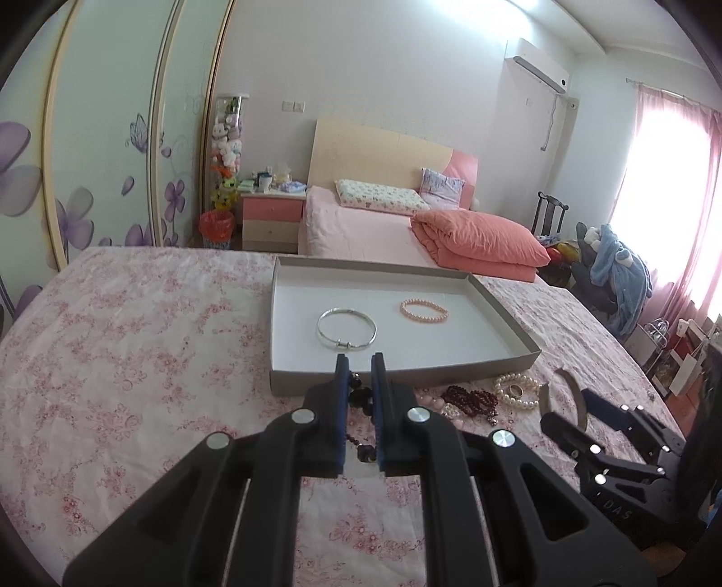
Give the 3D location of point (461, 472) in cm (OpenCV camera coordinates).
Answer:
(2.3, 4.0, 4.9)

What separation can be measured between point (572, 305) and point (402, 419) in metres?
0.705

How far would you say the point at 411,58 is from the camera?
5.381 ft

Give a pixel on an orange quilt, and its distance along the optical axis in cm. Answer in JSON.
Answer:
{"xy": [478, 239], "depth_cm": 123.3}

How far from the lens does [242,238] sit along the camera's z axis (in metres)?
1.981

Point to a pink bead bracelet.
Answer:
[424, 311]

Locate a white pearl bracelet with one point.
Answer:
[517, 390]

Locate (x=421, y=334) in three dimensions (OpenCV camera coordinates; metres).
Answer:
(0.079, 0.051, 0.345)

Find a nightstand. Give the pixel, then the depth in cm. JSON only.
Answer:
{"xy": [270, 216], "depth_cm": 186.2}

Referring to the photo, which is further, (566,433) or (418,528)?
(418,528)

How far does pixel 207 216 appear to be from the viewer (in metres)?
1.737

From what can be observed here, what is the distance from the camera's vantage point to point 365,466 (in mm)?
189

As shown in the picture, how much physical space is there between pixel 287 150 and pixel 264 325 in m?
2.066

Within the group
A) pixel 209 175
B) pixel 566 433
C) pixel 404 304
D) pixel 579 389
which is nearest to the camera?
pixel 566 433

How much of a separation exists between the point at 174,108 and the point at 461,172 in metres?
2.309

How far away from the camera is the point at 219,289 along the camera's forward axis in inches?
13.45

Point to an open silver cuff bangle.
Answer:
(571, 398)

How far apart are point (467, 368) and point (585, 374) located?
0.269 meters

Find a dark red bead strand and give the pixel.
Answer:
[472,401]

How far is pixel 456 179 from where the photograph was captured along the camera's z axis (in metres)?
2.201

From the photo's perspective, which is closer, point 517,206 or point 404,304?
point 404,304

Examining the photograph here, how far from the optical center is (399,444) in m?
0.066

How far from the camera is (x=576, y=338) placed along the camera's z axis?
41.4 cm
